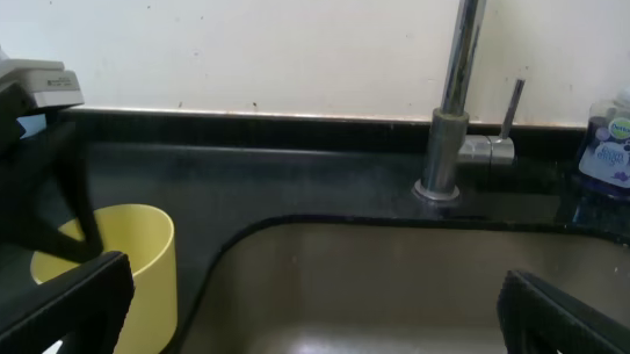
1. Is the faucet near (454, 146) farther from the gripper's fingertips than 50 cm, taking the shortest straight path? Answer yes or no.
no
2. is the yellow cup near (135, 225) on the right or left of the robot hand in this shot?
left
3. If the faucet near (454, 146) were pushed to the yellow cup near (135, 225), would it move closer to the viewer or farther from the viewer?
closer
